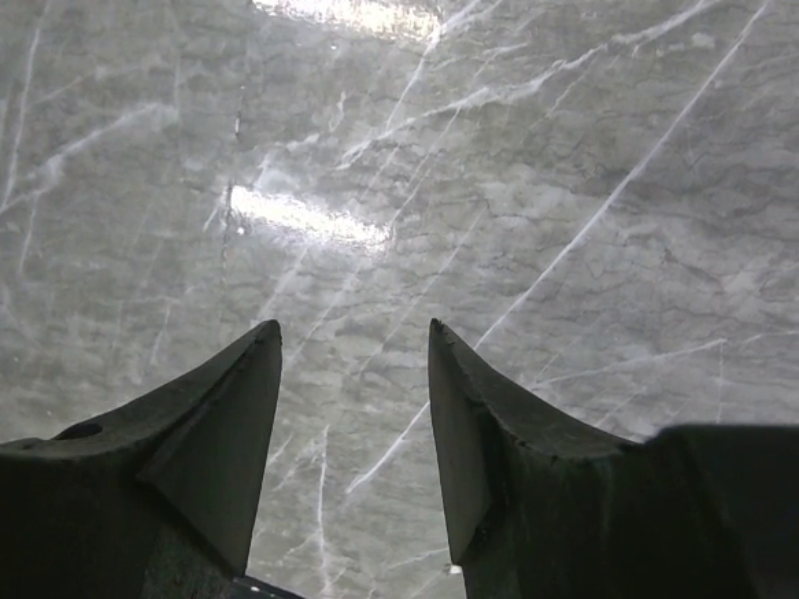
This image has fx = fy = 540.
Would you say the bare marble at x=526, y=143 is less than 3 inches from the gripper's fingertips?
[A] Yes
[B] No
[B] No

